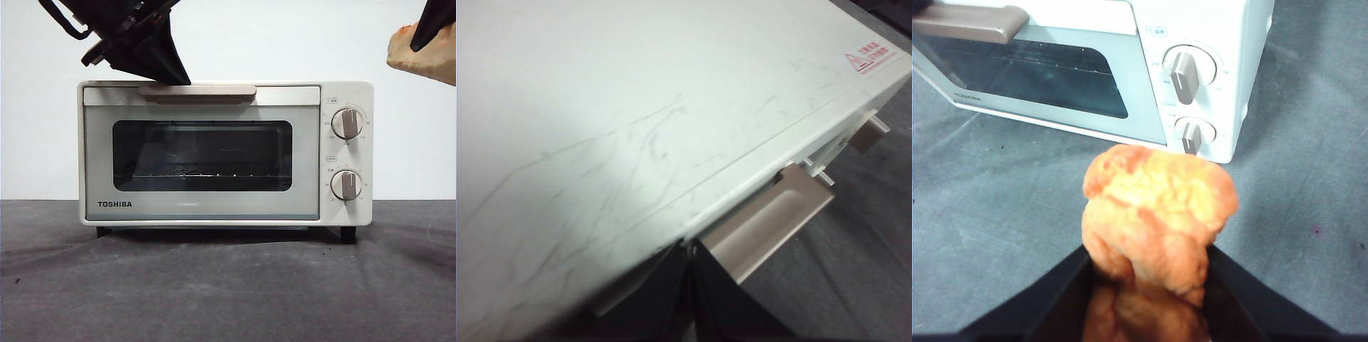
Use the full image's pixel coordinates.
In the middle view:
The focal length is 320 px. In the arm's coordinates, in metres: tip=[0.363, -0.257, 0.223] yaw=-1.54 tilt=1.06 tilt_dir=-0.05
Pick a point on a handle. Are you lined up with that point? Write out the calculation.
Handle: pixel (769, 224)
Spot straight below the gripper: (689, 236)
Offset right in the picture ≈ 0.037 m
Offset up in the picture ≈ 0.011 m
Picture right, in the arm's axes = (cos(yaw), sin(yaw)) = (cos(-1.54), sin(-1.54)) = (0.031, -1.000)
Picture up, in the arm's axes = (-sin(yaw), cos(yaw)) = (1.000, 0.031)
Move = offset right × picture right + offset up × picture up = 0.037 × (0.031, -1.000) + 0.011 × (1.000, 0.031) = (0.012, -0.037) m
Goal = tip + move = (0.363, -0.257) + (0.012, -0.037) = (0.375, -0.294) m
Length of the move = √(0.012² + (-0.037)²) = 0.039 m
Lined up (within 0.02 m)? 0.039 ≥ 0.02, so no
